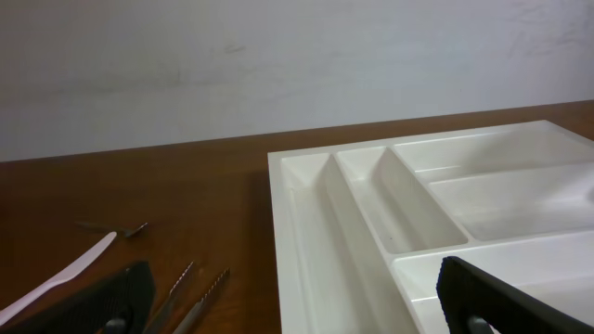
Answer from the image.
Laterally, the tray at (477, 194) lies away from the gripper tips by 21.9 centimeters to the right.
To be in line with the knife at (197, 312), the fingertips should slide 9.3 centimeters to the left.
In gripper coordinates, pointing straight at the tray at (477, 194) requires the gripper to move down.
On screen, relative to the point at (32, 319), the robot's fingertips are higher.
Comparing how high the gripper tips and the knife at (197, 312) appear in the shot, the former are higher.
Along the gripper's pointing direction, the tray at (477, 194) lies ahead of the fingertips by 24.3 centimeters.
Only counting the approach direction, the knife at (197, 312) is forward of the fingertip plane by 11.8 centimeters.
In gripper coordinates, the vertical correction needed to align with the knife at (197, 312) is 16.9 centimeters down.
